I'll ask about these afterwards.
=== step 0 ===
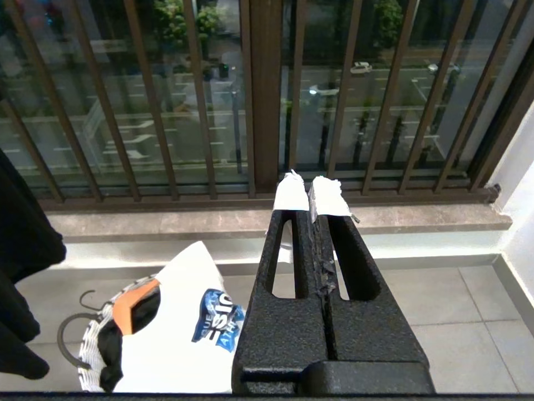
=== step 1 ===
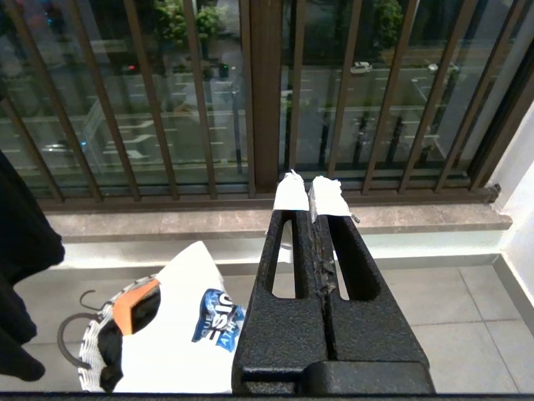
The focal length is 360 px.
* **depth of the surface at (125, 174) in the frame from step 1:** 115.7cm
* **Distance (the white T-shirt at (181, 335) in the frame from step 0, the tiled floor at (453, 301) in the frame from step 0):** 93.6cm
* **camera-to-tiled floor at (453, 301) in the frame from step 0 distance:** 123.4cm
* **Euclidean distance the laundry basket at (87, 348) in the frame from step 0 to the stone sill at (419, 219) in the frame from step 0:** 101.4cm
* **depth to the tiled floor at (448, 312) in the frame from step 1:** 120.6cm
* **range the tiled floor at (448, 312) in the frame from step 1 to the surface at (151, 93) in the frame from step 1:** 115.8cm
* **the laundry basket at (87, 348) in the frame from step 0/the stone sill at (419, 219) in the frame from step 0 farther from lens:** the stone sill
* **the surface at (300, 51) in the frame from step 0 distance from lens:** 85.3cm
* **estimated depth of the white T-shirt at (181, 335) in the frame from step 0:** 84.8cm
